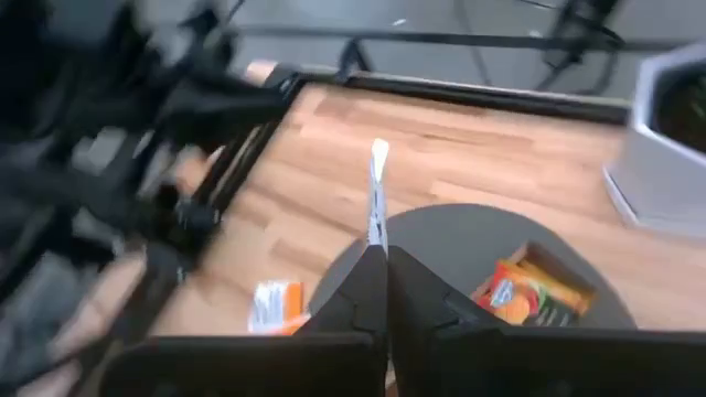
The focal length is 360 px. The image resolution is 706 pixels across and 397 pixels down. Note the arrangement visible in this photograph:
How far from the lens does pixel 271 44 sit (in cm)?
237.8

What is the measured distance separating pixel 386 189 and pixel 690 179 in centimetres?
32.5

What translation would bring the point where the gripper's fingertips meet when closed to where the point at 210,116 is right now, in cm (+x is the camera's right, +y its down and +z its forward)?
(-11.1, -7.9, 14.7)

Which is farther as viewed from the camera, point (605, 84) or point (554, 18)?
point (554, 18)

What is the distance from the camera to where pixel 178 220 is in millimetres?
566

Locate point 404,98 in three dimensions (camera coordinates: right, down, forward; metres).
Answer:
(0.089, -0.169, 0.591)

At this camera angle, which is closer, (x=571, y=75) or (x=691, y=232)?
(x=691, y=232)

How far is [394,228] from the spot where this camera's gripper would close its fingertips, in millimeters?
383

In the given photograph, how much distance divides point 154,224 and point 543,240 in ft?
1.741

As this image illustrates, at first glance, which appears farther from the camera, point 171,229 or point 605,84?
point 605,84

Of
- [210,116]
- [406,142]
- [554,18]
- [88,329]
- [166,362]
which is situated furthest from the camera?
[554,18]

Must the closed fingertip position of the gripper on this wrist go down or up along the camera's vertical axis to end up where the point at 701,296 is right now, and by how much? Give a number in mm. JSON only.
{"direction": "down", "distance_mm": 72}

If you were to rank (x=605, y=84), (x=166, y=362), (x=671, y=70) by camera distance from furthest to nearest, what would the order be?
(x=605, y=84), (x=671, y=70), (x=166, y=362)

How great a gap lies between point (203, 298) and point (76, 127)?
341 mm

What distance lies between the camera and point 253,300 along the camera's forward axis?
519 millimetres

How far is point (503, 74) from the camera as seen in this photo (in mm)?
1576

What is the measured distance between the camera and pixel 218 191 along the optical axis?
62.8 centimetres

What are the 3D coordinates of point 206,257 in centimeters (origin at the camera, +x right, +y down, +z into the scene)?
(-23.7, 9.3, 58.9)

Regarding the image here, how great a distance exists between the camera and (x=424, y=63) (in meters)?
1.787

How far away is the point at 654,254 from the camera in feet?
1.207

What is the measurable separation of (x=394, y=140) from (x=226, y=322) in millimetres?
370

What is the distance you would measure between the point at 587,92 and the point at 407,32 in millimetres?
977

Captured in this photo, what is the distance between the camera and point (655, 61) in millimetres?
319

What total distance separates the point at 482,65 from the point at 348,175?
54.27 inches

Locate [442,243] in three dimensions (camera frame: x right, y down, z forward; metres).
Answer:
(0.118, 0.053, 0.454)

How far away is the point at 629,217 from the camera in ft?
1.234

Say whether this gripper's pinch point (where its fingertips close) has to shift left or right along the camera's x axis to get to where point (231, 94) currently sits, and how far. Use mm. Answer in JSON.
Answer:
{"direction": "left", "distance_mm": 98}
